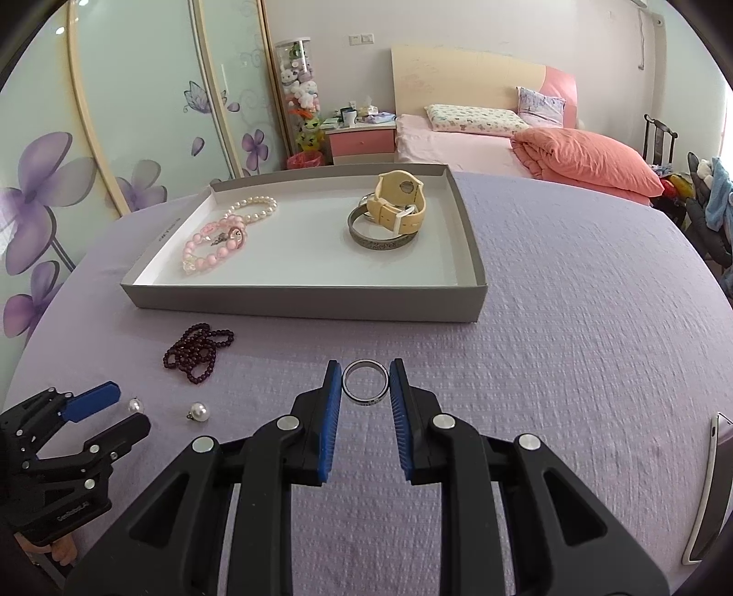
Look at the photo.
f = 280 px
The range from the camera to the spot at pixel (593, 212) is 27.9 cm.
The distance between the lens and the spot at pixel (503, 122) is 134.7 cm.
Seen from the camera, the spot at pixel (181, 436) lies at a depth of 14.1 cm.
